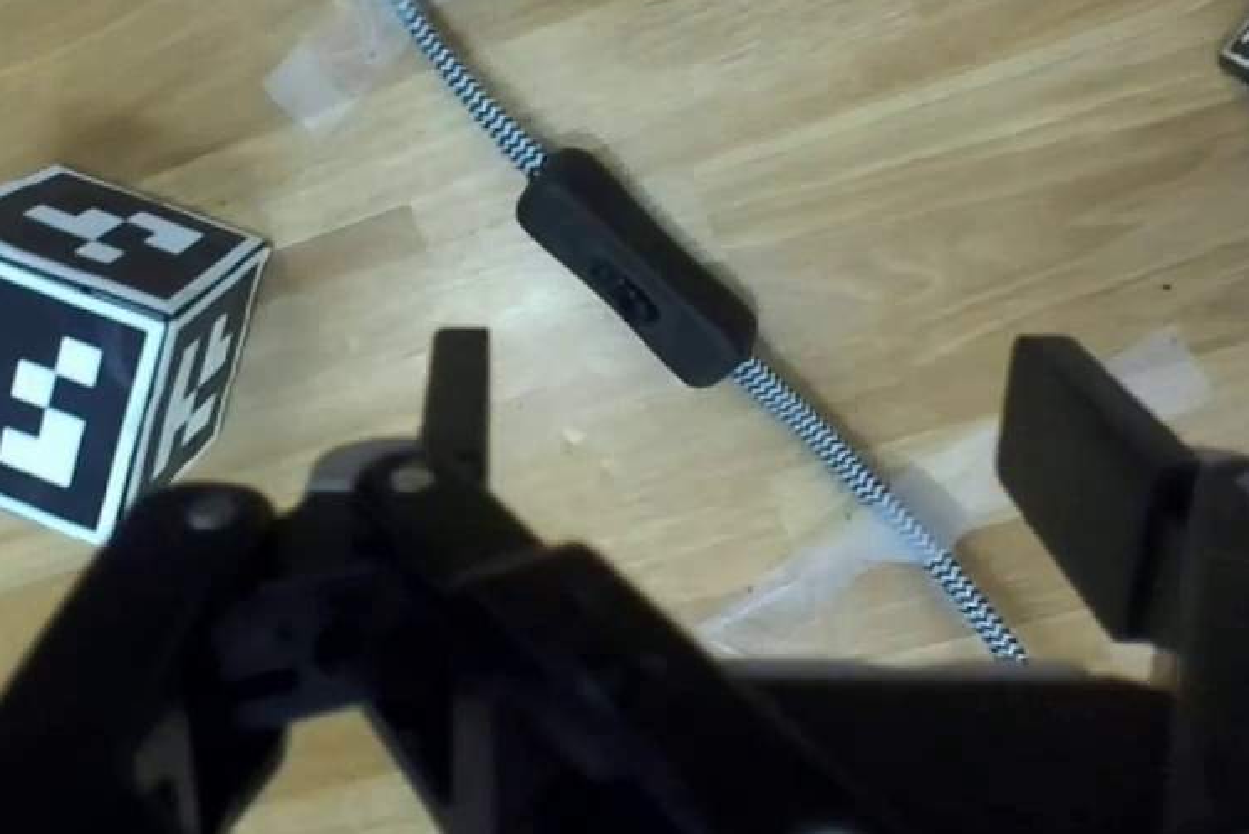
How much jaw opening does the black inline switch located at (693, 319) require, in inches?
0.8 in
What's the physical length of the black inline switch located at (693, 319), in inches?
2.3 in
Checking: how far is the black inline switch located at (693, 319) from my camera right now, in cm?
25.5 cm
